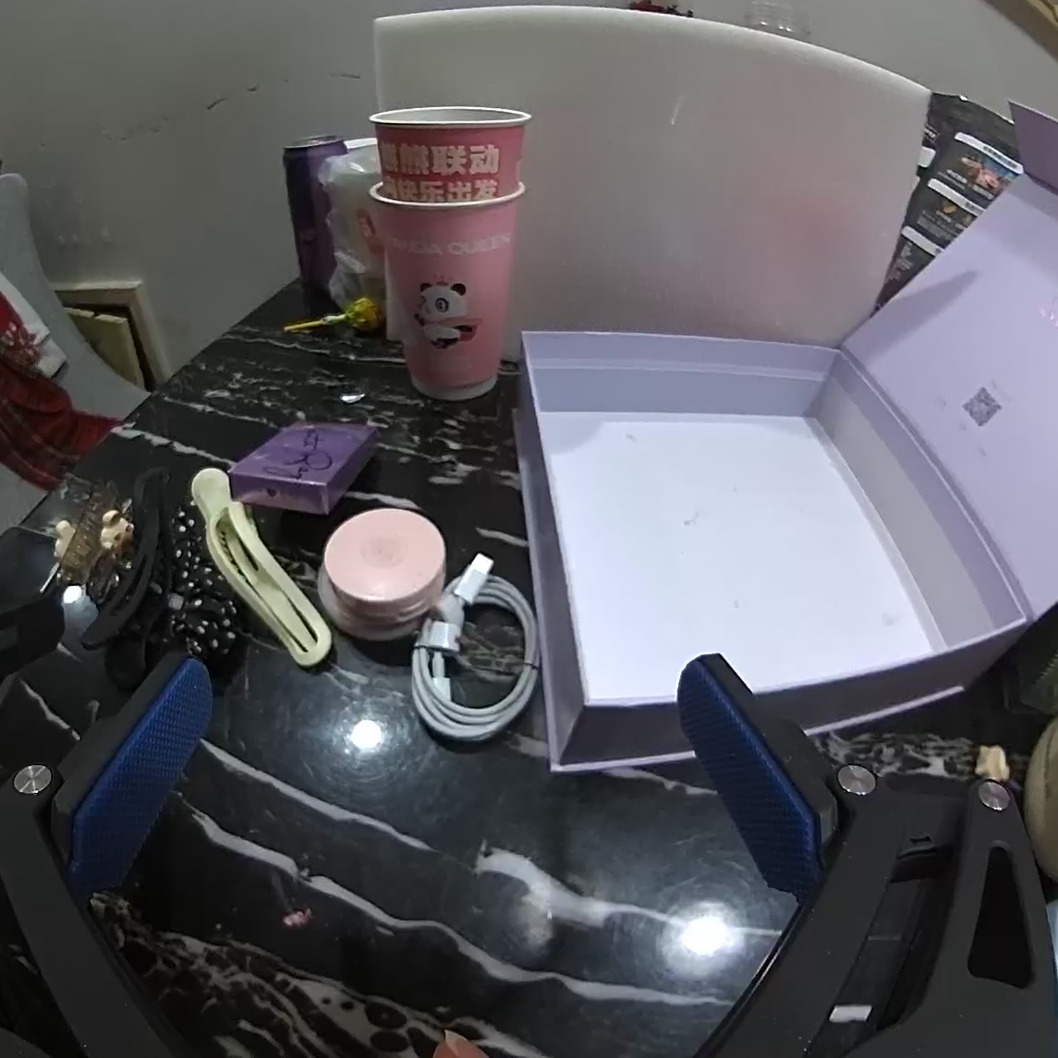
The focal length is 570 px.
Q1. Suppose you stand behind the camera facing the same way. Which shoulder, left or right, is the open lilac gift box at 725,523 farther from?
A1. left

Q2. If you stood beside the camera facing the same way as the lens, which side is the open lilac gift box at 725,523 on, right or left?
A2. right

